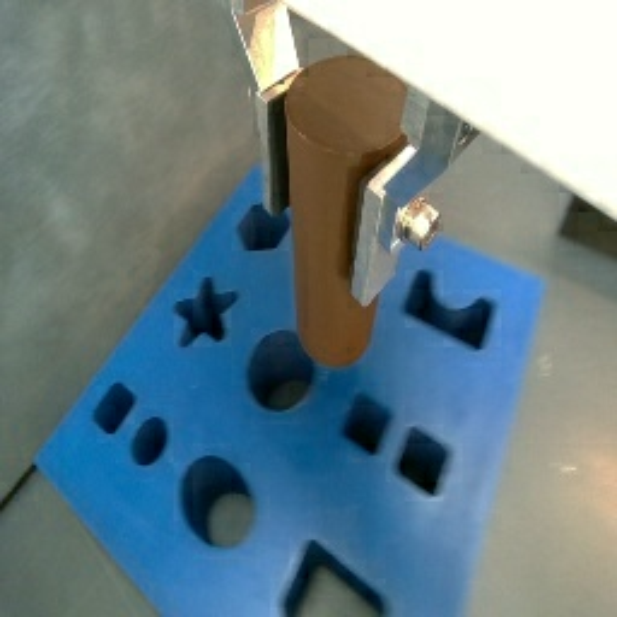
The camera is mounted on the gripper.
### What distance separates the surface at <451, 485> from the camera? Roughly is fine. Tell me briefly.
Looks like 19 cm.

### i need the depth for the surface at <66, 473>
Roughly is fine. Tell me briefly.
About 22 cm from the camera.

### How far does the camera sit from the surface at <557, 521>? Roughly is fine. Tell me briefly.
About 22 cm from the camera.

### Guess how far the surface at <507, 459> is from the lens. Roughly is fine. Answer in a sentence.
It's roughly 24 cm from the lens.

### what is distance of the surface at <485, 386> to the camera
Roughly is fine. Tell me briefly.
21 cm or so.

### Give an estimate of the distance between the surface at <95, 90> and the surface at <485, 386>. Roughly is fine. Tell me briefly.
About 33 cm apart.

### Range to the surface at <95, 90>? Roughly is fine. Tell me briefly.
Roughly 30 cm from the viewpoint.

